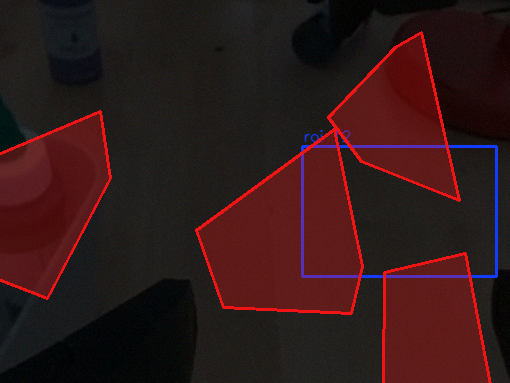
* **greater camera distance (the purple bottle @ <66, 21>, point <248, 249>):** the purple bottle @ <66, 21>
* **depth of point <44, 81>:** 392 mm
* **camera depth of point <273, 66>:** 428 mm
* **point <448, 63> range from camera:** 406 mm
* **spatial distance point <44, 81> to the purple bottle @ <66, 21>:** 52 mm
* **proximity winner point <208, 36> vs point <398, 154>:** point <398, 154>
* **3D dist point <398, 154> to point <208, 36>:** 185 mm
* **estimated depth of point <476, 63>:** 408 mm
